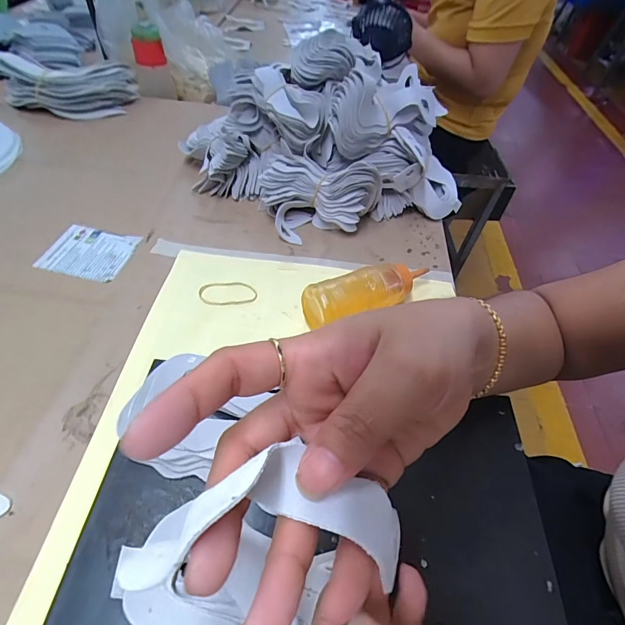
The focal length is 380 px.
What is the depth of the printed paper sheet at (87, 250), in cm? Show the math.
Edges: (33, 266), (141, 238)
Real size ≈ 12.4 cm
Size in pixels = √((141 - 33)² + (266 - 238)²) = 112 px
Depth = focal length × real size / size in pixels = 380 × 12.4 / 112 = 42.1 cm
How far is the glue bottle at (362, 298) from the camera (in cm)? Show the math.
Edges: (301, 309), (428, 270)
Real size ≈ 13.5 cm
Size in pixels = √((428 - 301)² + (309 - 270)²) = 133 px
Depth = focal length × real size / size in pixels = 380 × 13.5 / 133 = 38.6 cm
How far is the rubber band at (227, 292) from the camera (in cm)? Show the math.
Edges: (198, 295), (257, 293)
Real size ≈ 6.2 cm
Size in pixels = √((257 - 198)² + (295 - 293)²) = 59 px
Depth = focal length × real size / size in pixels = 380 × 6.2 / 59 = 39.9 cm
